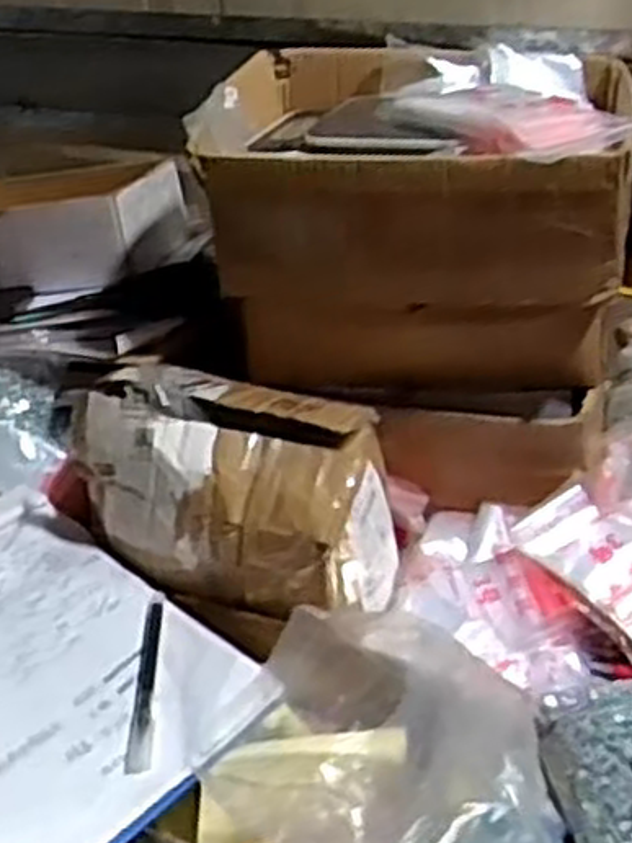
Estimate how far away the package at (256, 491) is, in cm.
85.1
